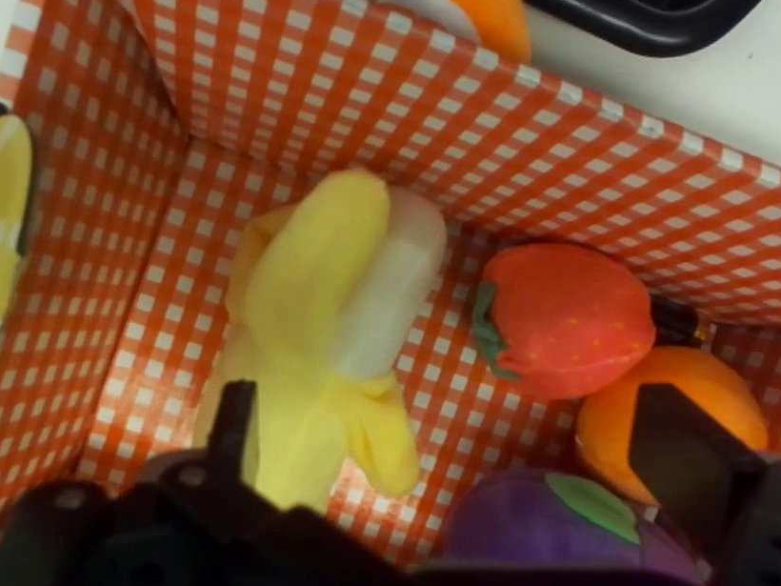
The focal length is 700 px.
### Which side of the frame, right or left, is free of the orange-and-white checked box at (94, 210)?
right

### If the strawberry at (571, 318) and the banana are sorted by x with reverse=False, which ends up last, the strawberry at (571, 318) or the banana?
the strawberry

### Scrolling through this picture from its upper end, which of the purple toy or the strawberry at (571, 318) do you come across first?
the strawberry

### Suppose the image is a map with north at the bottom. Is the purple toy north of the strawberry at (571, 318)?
yes

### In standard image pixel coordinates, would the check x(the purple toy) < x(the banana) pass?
no

